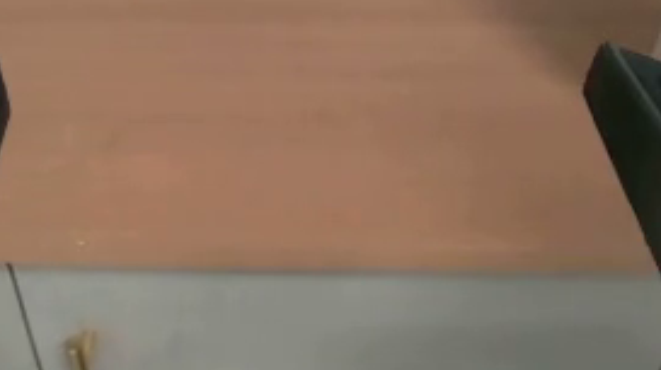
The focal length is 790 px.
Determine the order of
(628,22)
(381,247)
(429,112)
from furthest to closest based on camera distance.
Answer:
(628,22)
(429,112)
(381,247)

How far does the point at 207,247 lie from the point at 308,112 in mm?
133

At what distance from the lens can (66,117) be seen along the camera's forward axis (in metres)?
0.487

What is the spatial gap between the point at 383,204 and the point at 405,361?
0.110 meters

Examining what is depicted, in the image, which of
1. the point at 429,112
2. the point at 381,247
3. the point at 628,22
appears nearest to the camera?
the point at 381,247

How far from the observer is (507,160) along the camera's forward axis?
47.9 centimetres

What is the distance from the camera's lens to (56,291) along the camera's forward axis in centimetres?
42.3

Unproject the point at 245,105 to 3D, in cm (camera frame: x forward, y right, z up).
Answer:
(50.9, -5.7, 5.2)

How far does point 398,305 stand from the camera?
0.456m

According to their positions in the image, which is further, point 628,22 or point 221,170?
point 628,22

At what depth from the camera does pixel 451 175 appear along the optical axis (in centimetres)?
46.4

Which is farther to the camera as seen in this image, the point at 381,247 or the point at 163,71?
the point at 163,71

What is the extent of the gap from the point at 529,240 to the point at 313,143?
0.136 m

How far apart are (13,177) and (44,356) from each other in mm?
111

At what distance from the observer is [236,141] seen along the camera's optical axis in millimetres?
479

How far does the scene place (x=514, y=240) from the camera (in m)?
0.429

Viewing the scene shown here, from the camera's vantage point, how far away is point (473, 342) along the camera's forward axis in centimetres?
48.6

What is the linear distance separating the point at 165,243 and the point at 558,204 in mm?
215

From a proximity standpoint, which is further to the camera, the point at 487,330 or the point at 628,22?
the point at 628,22

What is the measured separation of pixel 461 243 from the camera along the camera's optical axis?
0.425m

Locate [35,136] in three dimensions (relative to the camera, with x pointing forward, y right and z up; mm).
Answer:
(470, -183, 30)

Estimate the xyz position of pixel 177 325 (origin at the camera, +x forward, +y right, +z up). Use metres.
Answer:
(0.452, -0.088, -0.080)

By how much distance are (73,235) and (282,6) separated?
280 millimetres
